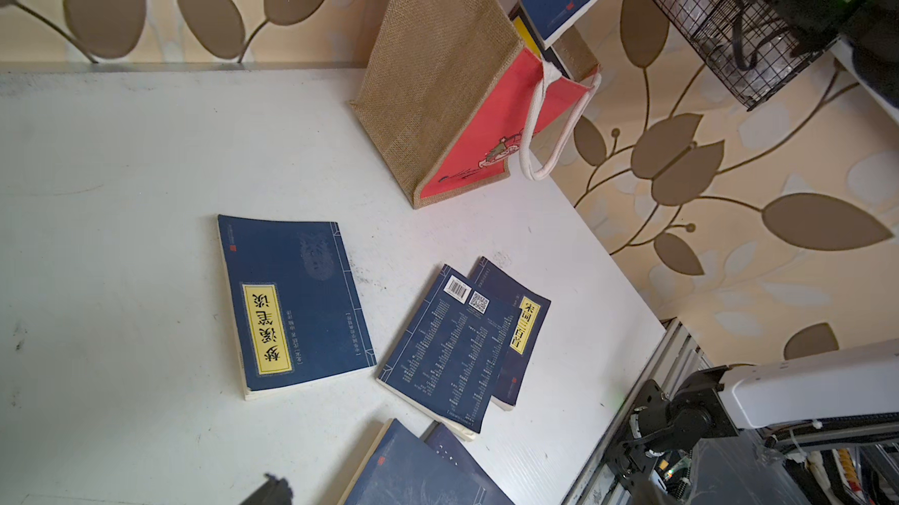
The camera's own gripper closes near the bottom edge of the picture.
Looking at the image, is the yellow label at (x=270, y=340) situated on the gripper's left or right? -> left
Is the canvas bag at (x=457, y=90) less than 0.8m away from the gripper tips or not? True or false? -> true
Tell me the distance from the camera to the dark book at (x=301, y=323). -> 0.363m
Please tell me the depth of the yellow label at (x=270, y=340) as seen from the camera. -> 0.338m
In this wrist-cam shot, is the dark book at (x=301, y=323) right of the fingers? True or false? -> false
